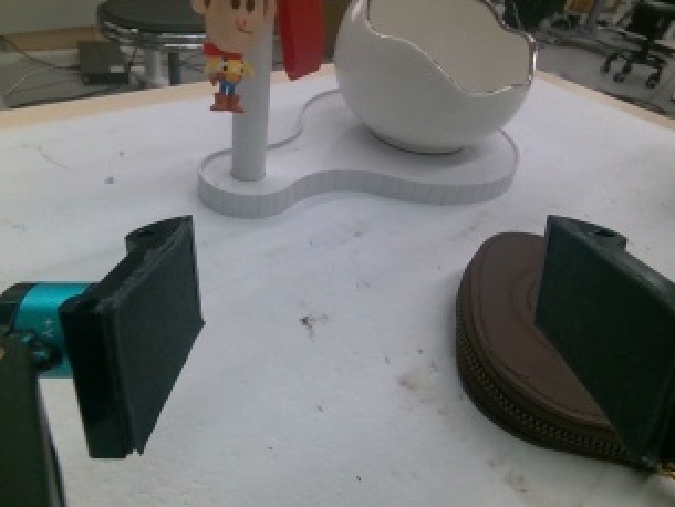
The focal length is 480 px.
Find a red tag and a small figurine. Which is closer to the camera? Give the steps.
Red tag: pixel (297, 47), depth ≈ 24.2 cm
Small figurine: pixel (233, 3), depth ≈ 19.1 cm
Comparison: 19.1 < 24.2
Answer: small figurine
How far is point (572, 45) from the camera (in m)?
3.592
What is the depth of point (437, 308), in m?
0.233
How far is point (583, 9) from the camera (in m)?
3.627
